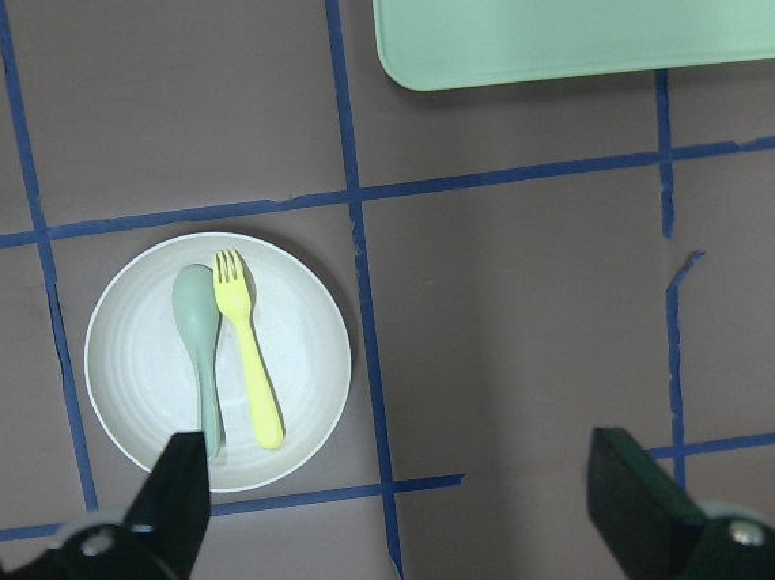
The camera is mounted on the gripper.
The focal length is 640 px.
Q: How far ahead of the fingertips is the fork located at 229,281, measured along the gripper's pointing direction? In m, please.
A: Around 0.312m to go.
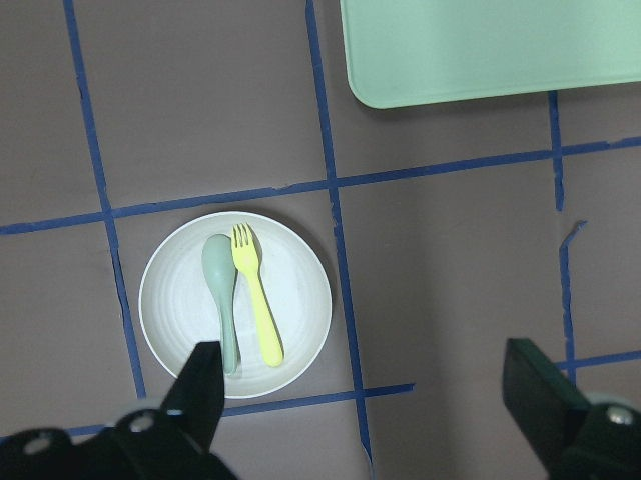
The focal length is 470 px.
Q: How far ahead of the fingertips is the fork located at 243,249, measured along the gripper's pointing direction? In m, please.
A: Around 0.318m to go.
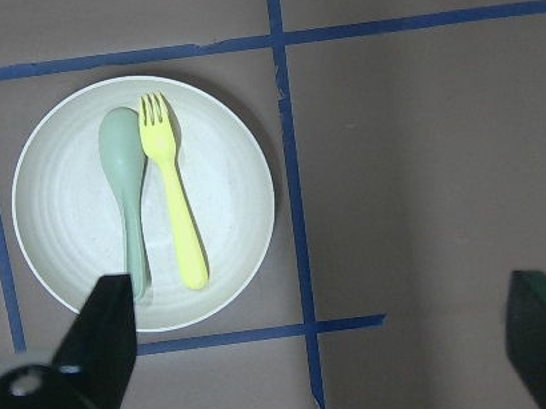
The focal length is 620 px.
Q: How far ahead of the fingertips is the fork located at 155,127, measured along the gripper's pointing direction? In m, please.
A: Around 0.309m to go.
